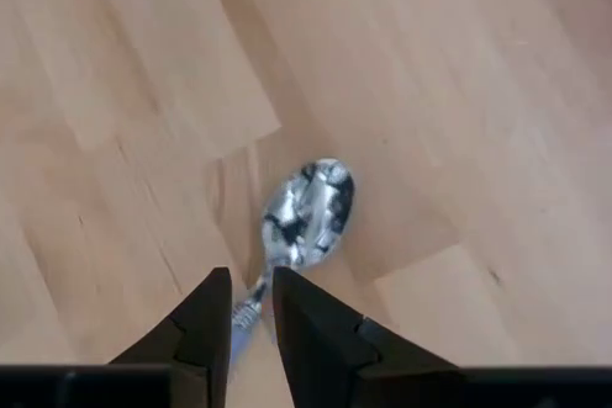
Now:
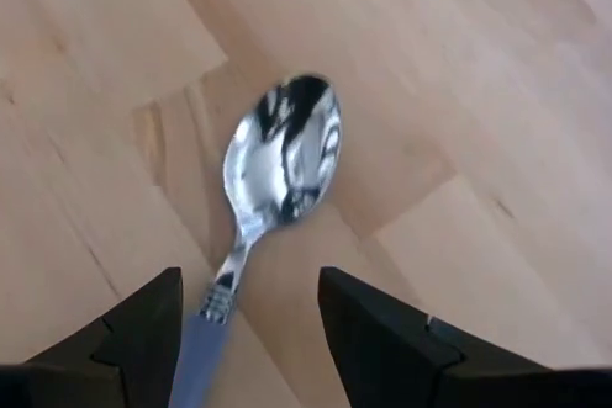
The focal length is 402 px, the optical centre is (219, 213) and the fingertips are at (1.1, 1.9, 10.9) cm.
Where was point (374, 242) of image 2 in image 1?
[372, 288]
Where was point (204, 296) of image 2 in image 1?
[239, 304]
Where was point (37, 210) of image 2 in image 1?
[135, 230]
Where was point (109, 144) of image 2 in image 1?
[185, 188]
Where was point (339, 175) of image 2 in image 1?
[355, 232]
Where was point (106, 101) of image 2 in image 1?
[186, 155]
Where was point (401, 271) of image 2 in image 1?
[389, 313]
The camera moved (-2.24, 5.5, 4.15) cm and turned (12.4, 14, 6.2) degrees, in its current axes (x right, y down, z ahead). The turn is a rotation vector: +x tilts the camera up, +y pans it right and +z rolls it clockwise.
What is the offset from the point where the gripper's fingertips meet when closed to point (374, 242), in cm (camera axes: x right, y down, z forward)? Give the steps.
Match in image 1: (372, 288)
Lens distortion: small
With the camera's turn undone = (372, 288) rotated by (-12.4, -14, -6.2) degrees = (284, 363)
Disparity in y = 363 - 242 = 121 px
Pixels from centre = 363 - 213 = 150 px
Depth = (focal length × move down - pixels from centre × move ahead) / disparity = (402 × 5.5 - 150 × 4.15) / 121 = (2211 - 622.5) / 121 = 1588.5 / 121 = 13.1 cm
Right of the camera = (x - centre x) × depth / focal length = (374 - 219) × 13.1 / 402 = 5.1 cm
Down from the camera = (y - centre y) × depth / focal length = (242 - 213) × 13.1 / 402 = 0.9 cm
Offset = (right, down, depth) - fingertips = (5.1, 0.9, 13.1) - (1.1, 1.9, 10.9) = (4.0, -1.0, 2.2) cm
Between the fingers? no
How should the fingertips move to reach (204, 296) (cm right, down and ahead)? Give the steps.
Match in image 1: (239, 304)
Lens distortion: small
With the camera's turn undone = (239, 304) rotated by (-12.4, -14, -6.2) degrees = (153, 407)
Disparity in y = 407 - 296 = 111 px
Pixels from centre = 407 - 213 = 194 px
Depth = (focal length × move down - pixels from centre × move ahead) / disparity = (402 × 5.5 - 194 × 4.15) / 111 = (2211 - 805.1) / 111 = 1405.9 / 111 = 12.7 cm
Right of the camera = (x - centre x) × depth / focal length = (204 - 219) × 12.7 / 402 = -0.5 cm
Down from the camera = (y - centre y) × depth / focal length = (296 - 213) × 12.7 / 402 = 2.6 cm
Offset = (right, down, depth) - fingertips = (-0.5, 2.6, 12.7) - (1.1, 1.9, 10.9) = (-1.6, 0.7, 1.8) cm
Between the fingers? maybe
